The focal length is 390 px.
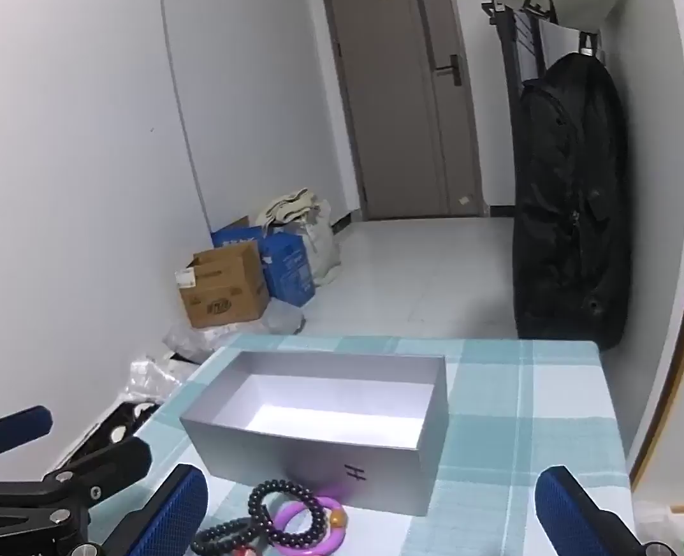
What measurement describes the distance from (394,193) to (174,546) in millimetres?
2672

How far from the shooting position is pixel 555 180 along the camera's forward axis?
0.414 metres

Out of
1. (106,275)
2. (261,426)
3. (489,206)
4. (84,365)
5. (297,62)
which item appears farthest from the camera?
(489,206)

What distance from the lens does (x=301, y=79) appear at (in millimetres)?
2143

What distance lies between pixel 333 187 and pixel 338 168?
171 millimetres

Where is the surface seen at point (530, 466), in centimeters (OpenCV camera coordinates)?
(13.0, 12.6, 22.5)

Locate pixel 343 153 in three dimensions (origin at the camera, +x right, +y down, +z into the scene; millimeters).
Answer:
(-2, -852, 2603)

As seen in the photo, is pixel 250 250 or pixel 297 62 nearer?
pixel 250 250

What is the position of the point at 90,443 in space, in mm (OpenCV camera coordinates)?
(-749, 435, 903)

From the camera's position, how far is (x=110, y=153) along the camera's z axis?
3.466 feet

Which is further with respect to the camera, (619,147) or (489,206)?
(489,206)

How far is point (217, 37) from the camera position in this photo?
1.468 m

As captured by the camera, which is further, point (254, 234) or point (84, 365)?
point (254, 234)

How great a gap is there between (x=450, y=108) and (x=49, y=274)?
7.417 ft

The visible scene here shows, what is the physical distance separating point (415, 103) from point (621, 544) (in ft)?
8.522

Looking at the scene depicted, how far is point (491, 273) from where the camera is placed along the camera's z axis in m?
1.596

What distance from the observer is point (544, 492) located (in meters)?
0.083

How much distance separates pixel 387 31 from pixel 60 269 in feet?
7.448

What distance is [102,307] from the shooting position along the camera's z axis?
1.042 meters

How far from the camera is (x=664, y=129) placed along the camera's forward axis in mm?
276

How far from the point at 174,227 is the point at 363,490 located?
51.36 inches

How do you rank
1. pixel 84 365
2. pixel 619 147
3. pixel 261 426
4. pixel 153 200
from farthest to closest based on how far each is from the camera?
pixel 153 200, pixel 84 365, pixel 619 147, pixel 261 426

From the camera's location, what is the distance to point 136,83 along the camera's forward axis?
43.73 inches
